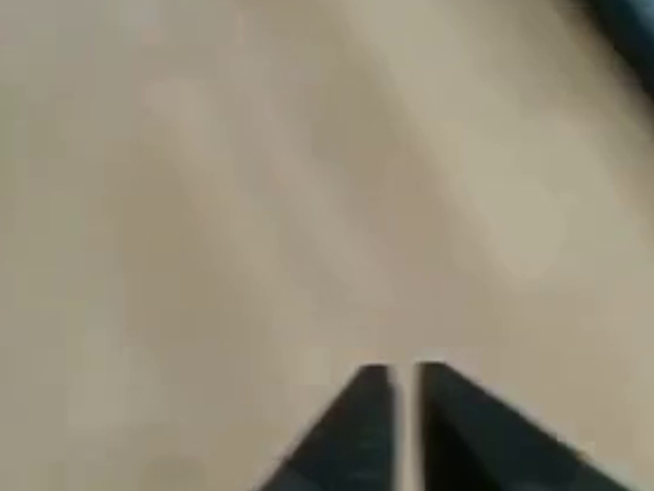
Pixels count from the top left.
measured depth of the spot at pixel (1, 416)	274 millimetres.
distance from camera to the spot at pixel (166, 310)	294 millimetres.
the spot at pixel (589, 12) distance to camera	363 millimetres.
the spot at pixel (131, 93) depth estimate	331 millimetres.
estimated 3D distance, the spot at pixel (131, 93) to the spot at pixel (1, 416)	144 millimetres.
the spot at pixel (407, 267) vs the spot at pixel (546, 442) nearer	The spot at pixel (546, 442).
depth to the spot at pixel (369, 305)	301 millimetres.
